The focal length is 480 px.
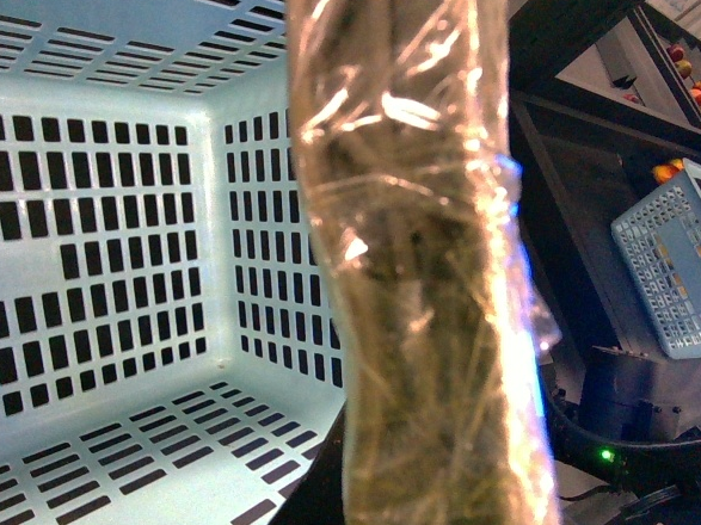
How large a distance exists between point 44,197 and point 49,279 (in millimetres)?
49

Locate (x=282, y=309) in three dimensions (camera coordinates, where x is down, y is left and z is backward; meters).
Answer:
(0.033, 0.048, -0.333)

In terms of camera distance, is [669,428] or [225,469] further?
[669,428]

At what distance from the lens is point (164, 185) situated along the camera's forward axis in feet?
1.102

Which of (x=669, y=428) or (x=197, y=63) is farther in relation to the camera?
(x=669, y=428)

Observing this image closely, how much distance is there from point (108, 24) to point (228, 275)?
191mm

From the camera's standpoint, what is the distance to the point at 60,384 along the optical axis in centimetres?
29.5

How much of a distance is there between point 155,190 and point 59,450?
0.576 feet

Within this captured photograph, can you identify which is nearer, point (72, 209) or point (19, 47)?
point (19, 47)

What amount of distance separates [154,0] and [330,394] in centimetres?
23.6

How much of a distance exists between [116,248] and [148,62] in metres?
0.122

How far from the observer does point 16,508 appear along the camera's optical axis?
0.233 metres

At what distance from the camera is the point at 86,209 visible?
0.298 meters

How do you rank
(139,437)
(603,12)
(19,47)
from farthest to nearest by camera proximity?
(603,12) → (139,437) → (19,47)

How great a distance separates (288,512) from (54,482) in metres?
0.244

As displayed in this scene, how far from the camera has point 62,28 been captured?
0.208m

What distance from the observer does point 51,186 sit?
0.283m

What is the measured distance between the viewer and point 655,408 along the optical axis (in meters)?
0.358

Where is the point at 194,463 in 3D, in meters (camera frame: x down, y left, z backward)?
(0.115, 0.090, -0.268)

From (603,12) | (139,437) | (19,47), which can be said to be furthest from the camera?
(603,12)

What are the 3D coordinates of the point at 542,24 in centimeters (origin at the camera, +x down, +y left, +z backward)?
(-41.5, -33.5, -83.5)

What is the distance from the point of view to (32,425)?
11.15 inches

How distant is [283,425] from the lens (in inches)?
11.88
